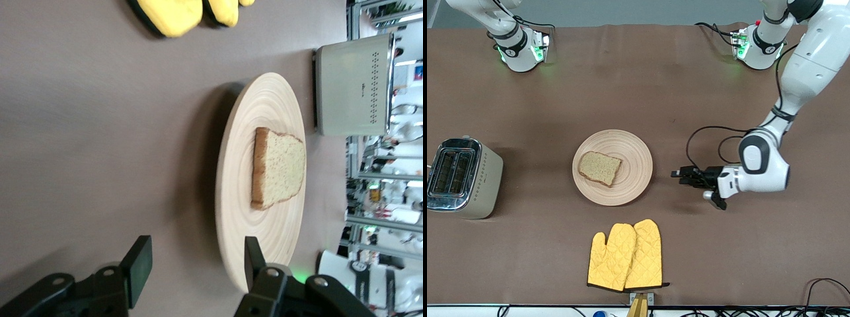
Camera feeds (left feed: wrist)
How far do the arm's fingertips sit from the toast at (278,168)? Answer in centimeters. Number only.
25.5
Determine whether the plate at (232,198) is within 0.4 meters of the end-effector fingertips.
yes
